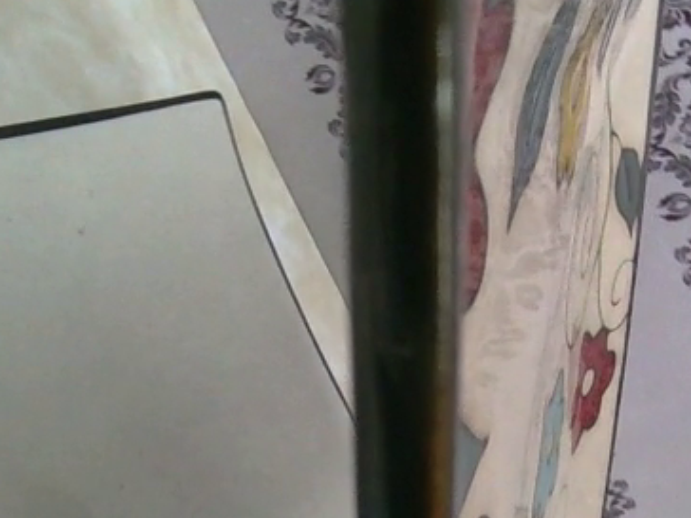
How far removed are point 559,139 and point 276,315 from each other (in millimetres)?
239

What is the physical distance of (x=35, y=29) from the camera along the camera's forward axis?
0.276m

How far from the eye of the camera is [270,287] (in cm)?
34.9

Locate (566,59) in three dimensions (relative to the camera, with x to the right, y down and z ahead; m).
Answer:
(0.033, -0.030, 0.112)

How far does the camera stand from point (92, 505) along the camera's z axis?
223 millimetres

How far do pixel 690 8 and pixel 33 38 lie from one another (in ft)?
0.841

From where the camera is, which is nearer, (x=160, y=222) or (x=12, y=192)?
(x=12, y=192)

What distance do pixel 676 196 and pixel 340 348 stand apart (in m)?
0.179

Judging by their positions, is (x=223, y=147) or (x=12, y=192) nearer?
(x=12, y=192)

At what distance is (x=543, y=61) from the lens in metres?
0.101

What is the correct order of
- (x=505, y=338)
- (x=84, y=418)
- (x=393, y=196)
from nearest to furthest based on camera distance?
(x=393, y=196), (x=505, y=338), (x=84, y=418)

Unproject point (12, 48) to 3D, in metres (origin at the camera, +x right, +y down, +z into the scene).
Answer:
(-0.110, -0.069, 0.262)

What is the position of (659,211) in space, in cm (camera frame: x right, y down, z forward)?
(14.7, -2.2, 34.1)

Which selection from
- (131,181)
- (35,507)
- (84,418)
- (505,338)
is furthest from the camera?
(131,181)

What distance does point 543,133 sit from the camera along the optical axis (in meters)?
0.108

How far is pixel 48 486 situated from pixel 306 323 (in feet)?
0.553

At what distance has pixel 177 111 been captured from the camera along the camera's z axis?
33.3cm

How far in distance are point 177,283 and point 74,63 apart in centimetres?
8.8

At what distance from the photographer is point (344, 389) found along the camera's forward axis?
37.4 cm

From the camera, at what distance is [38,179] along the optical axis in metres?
0.252

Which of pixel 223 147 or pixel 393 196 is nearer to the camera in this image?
pixel 393 196

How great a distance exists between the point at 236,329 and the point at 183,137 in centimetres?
8.5

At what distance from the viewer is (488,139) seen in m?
0.085
